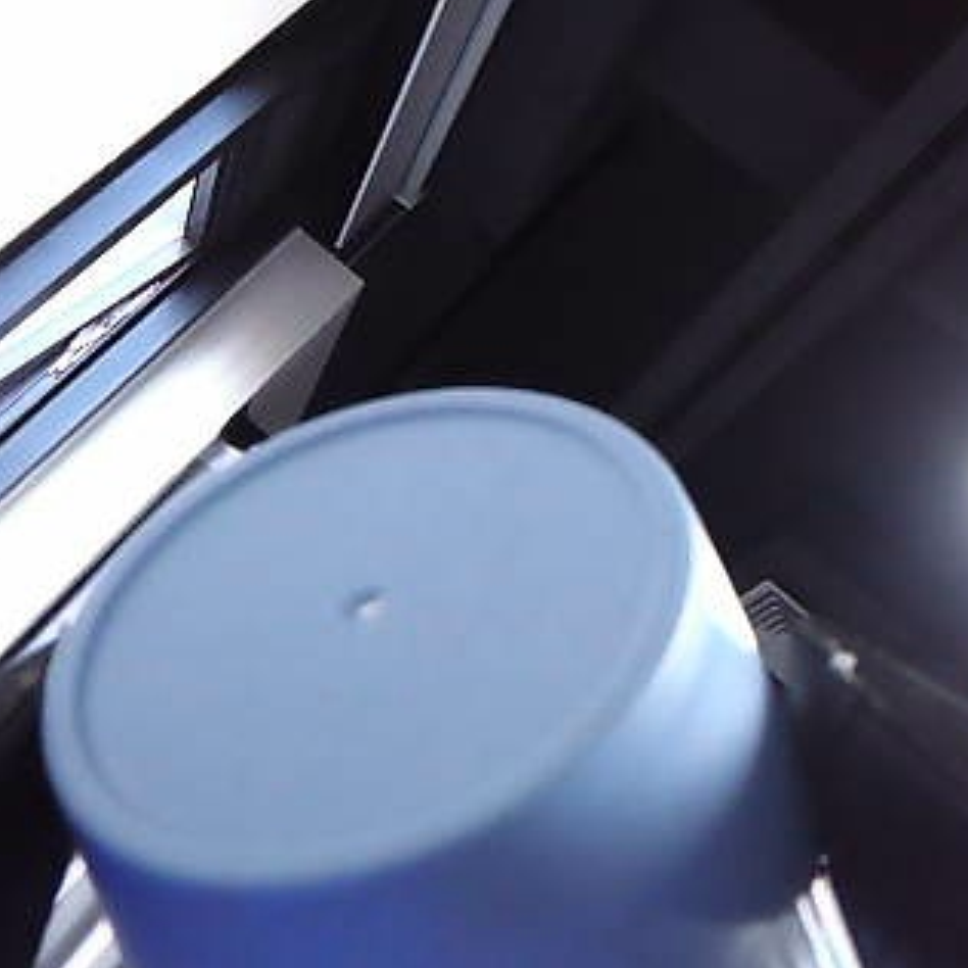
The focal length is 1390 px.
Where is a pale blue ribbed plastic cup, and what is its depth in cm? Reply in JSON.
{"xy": [412, 733], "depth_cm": 10.0}
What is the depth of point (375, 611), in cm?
11.1
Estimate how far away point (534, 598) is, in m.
0.108
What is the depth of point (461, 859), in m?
0.093
